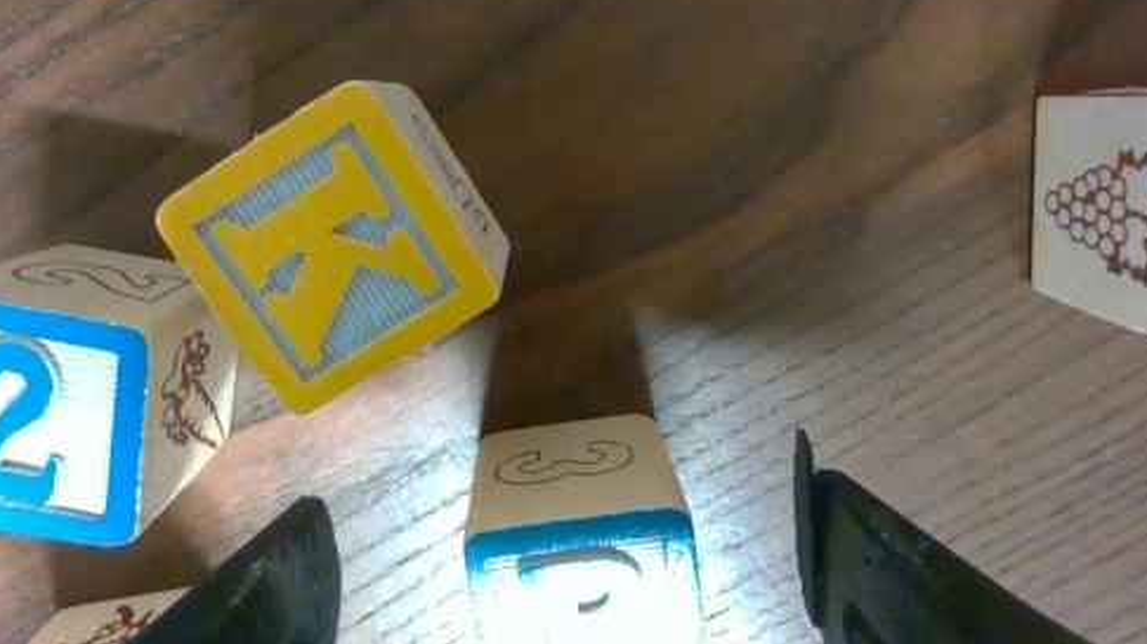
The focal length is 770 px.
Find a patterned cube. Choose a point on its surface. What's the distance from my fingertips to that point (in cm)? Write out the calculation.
Where the fingertips would meet: pixel (550, 556), depth ≈ 9.5 cm
Patterned cube: pixel (577, 529), depth ≈ 9.6 cm
Forward = object depth - fingertip depth = 9.6 - 9.5 = 0.1 cm
Right of the fingertips ≈ 0.3 cm
Down from the fingertips ≈ -0.3 cm
Distance = √(forward² + right² + down²) = √(0.1² + 0.3² + (-0.3)²) = 0.4 cm
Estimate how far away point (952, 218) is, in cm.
12.0
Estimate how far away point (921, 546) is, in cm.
7.3
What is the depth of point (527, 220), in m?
0.119
